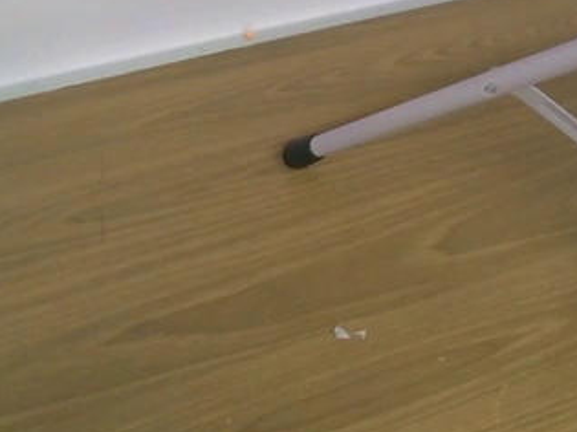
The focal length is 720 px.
(1) For the surface at 191,215 and the surface at 90,398, which is farther from the camera?
Solution: surface at 191,215
(2) how much deeper in the frame is the surface at 180,246 than the surface at 515,70
Measure in cm. A rough figure will do.
Solution: 9
(3) Distance of the surface at 83,169 from the lens (cm)? A rough figure will do.
Solution: 47
(4) Can you tell how far the surface at 103,284 is from the camera (cm)? A rough figure will do.
Solution: 41
